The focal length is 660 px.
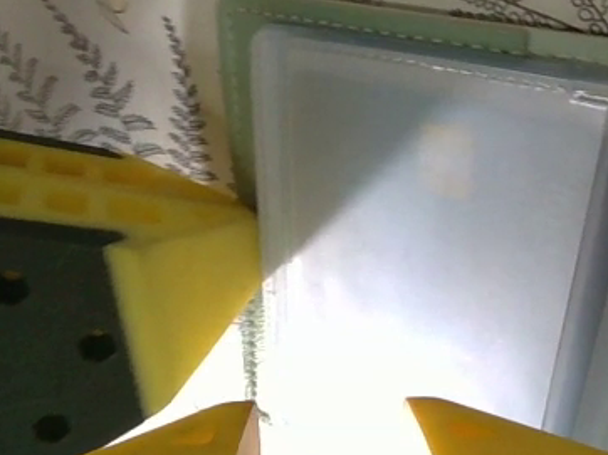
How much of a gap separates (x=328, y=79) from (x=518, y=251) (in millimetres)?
40

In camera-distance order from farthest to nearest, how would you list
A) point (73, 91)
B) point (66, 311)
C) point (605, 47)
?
point (73, 91) → point (66, 311) → point (605, 47)

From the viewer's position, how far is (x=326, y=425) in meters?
0.155

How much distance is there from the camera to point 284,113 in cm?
11.6

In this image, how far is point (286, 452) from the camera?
17.4 cm

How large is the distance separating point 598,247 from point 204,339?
7.2cm

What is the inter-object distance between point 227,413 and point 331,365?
0.056 meters

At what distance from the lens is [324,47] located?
4.16 inches

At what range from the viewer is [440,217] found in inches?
4.10

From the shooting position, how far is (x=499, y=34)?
94 millimetres

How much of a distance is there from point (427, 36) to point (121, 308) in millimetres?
66

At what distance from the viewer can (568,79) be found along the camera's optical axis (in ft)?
0.281

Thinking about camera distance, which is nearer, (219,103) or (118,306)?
(118,306)

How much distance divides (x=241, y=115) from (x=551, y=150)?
2.60 inches

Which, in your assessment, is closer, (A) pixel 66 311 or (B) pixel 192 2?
(A) pixel 66 311

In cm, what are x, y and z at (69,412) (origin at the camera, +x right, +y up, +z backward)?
(-4.0, -3.1, -11.5)

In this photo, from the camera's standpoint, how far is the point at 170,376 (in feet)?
0.393

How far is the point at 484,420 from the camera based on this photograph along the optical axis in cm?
8.3

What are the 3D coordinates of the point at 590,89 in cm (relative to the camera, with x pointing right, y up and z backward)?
(3.8, 1.8, -8.4)

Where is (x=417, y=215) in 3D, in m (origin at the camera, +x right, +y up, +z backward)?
(0.019, 0.002, -0.107)

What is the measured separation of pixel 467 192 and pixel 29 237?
2.63 inches

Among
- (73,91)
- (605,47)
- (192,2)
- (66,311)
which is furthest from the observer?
(73,91)

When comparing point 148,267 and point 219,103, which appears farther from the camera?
point 219,103
